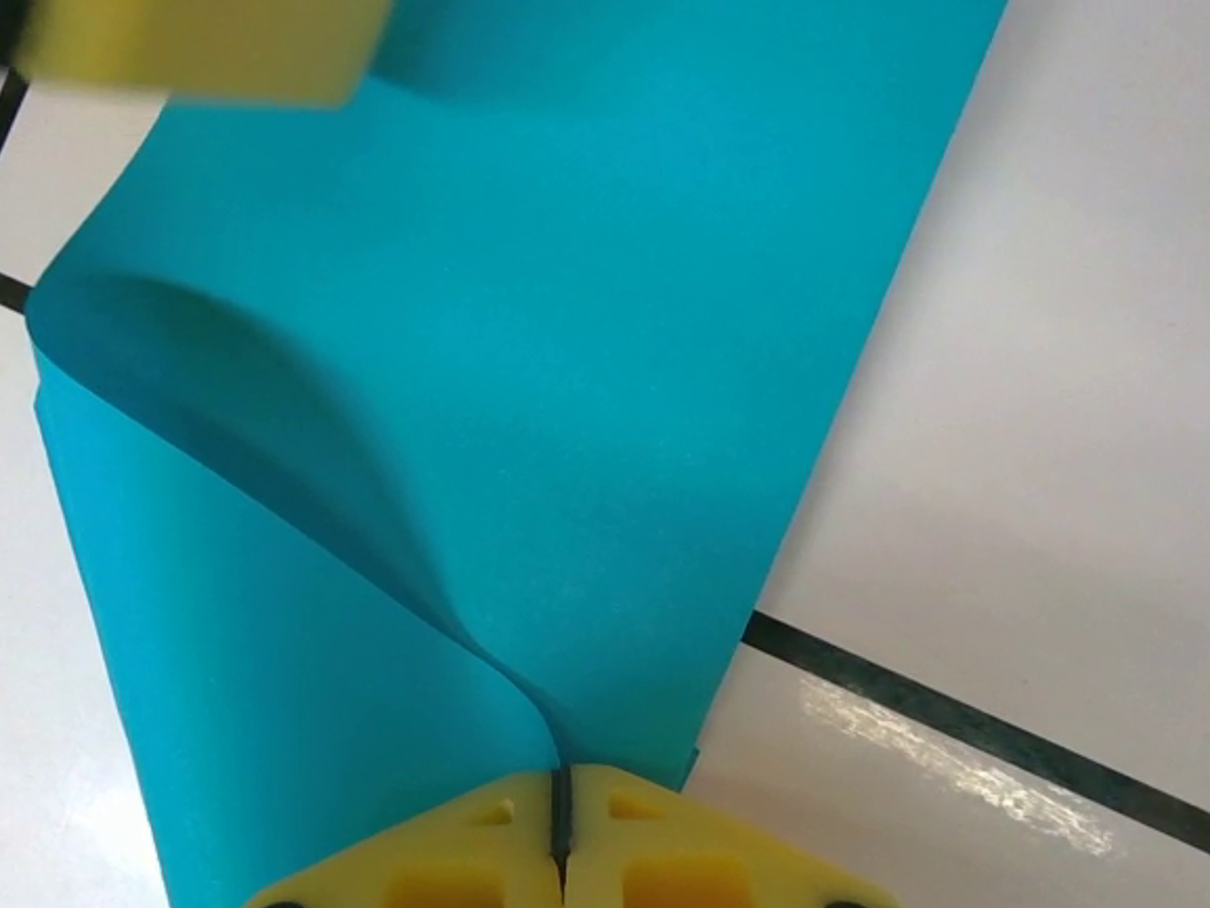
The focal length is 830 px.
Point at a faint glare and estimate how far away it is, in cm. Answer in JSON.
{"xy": [1055, 812], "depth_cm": 8.8}
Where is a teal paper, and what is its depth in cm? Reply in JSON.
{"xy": [445, 382], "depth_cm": 9.5}
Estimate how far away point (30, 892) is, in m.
0.10
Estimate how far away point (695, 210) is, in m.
0.09
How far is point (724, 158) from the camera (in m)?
0.09
